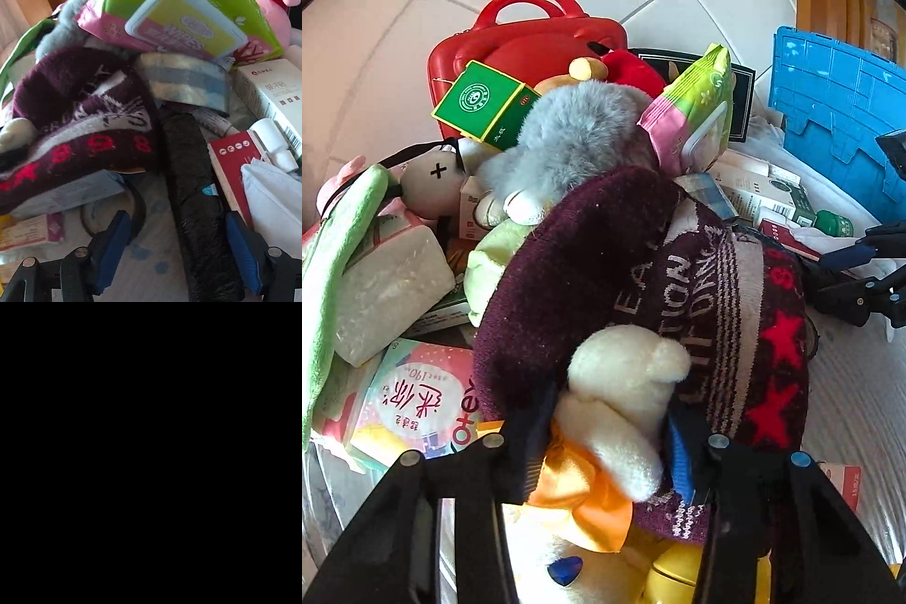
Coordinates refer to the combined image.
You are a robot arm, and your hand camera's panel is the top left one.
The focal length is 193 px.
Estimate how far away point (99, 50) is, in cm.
14.1
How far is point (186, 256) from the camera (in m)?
0.112
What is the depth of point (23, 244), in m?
0.134
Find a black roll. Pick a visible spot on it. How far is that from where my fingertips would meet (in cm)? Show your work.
Where the fingertips would meet: at (178, 216), depth ≈ 12.9 cm
Black roll: at (197, 200), depth ≈ 12.5 cm
Forward = object depth − fingertip depth = 12.5 − 12.9 = -0.4 cm
Right of the fingertips ≈ 1.2 cm
Down from the fingertips ≈ -1.2 cm
Total distance = √(forward² + right² + down²) = √((-0.4)² + 1.2² + (-1.2)²) = 1.7 cm
